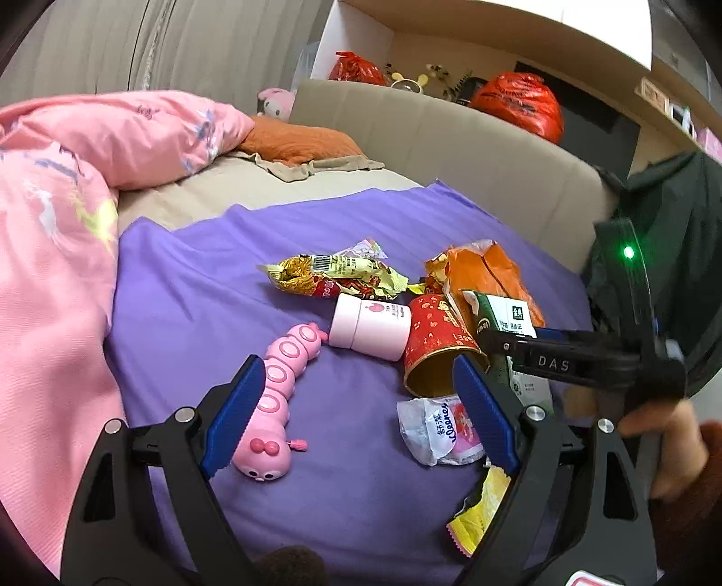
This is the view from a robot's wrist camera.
Comparing pixel column 368, row 53 and pixel column 526, row 213, the more distant object is pixel column 368, row 53.
Between pixel column 469, row 454 and pixel column 285, row 86, the one that comes first in depth is pixel column 469, row 454.
Going straight from pixel column 220, row 162 to pixel column 431, row 139 covers 69.2 centimeters.
The camera sees pixel column 220, row 162 at a depth of 59.8 centimeters.
